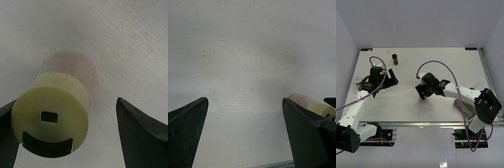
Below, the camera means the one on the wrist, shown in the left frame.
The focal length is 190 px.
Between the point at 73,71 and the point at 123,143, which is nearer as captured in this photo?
the point at 123,143

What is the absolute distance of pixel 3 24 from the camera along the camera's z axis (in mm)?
202

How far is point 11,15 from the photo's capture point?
198mm

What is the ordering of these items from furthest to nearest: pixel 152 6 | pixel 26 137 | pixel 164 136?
pixel 152 6 → pixel 26 137 → pixel 164 136

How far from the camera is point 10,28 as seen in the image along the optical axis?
0.664 feet

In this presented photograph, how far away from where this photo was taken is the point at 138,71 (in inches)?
8.19

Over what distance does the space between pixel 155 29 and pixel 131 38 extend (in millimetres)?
25

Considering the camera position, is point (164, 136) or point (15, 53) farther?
point (15, 53)

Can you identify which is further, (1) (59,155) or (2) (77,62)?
(2) (77,62)

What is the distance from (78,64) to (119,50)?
46 millimetres

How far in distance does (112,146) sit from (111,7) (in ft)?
0.517

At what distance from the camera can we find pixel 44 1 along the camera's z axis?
0.634 feet

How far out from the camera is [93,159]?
240 millimetres

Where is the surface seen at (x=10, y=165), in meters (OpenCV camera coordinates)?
(-0.046, 0.051, 0.119)

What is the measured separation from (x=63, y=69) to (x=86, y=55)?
3.0 centimetres

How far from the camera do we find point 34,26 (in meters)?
0.201

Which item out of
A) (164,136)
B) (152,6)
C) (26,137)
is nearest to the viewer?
(164,136)

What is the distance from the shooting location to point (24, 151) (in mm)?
242

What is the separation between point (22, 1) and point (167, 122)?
0.676ft

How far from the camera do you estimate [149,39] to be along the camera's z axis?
19.8 cm

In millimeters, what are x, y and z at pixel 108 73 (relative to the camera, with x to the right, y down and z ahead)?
(26, -12, 210)

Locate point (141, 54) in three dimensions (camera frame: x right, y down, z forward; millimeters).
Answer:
(60, -31, 203)

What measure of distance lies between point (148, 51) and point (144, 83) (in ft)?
0.114
